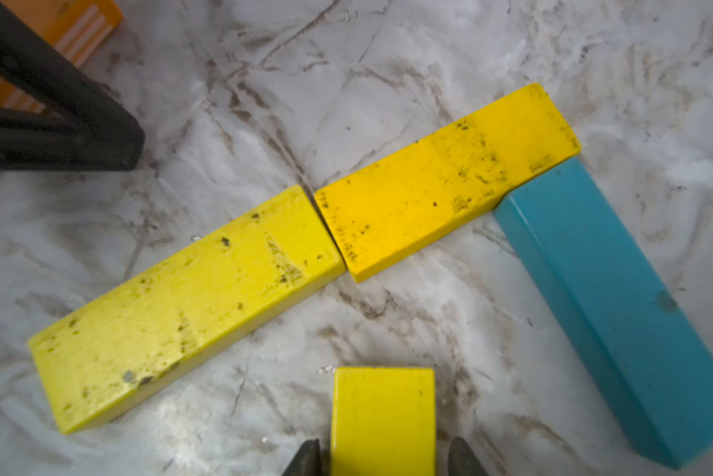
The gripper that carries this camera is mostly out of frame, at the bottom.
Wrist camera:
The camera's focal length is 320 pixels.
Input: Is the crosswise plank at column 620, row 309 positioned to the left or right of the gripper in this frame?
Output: Right
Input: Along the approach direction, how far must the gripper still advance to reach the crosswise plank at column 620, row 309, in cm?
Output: 2.1 cm
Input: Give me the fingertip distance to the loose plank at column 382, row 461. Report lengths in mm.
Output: 10 mm
